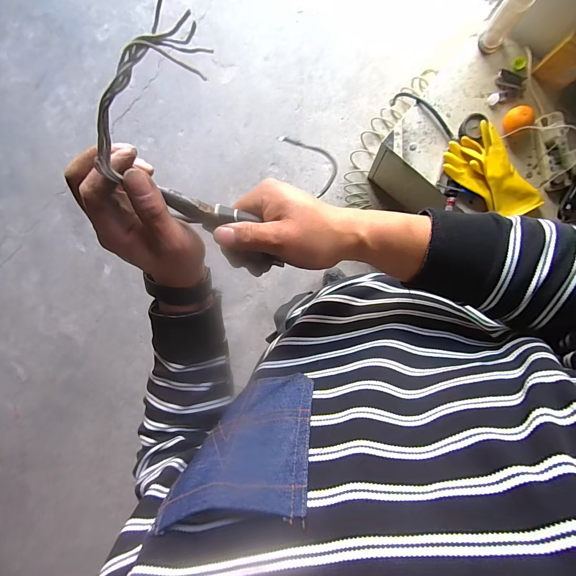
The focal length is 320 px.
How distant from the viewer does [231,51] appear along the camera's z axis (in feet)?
3.808

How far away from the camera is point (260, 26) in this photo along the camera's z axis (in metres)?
1.155

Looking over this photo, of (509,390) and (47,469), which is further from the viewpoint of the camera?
(47,469)

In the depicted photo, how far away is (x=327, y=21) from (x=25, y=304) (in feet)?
5.599

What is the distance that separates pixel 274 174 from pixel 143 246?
1.058 metres

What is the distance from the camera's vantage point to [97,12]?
4.378ft

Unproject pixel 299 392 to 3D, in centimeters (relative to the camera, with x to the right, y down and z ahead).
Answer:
(0.9, 8.7, 26.9)

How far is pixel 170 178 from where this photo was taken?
4.089 feet

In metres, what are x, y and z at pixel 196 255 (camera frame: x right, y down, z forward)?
(-0.083, -0.029, 0.289)

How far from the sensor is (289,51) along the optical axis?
115.4cm

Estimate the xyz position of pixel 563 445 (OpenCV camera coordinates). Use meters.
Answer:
(0.154, 0.088, 0.179)

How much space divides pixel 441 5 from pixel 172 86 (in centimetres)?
96.8

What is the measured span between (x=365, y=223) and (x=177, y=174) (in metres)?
1.154

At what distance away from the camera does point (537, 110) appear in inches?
28.60

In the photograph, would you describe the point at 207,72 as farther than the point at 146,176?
Yes

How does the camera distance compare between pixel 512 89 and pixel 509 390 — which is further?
pixel 512 89

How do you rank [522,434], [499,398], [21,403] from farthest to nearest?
[21,403], [499,398], [522,434]

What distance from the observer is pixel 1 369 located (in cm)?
151.2

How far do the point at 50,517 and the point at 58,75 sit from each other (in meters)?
2.040

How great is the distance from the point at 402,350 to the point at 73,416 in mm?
1699

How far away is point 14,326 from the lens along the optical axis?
56.12 inches

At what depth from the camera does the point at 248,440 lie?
239 mm

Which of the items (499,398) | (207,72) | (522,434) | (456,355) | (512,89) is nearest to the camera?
(522,434)
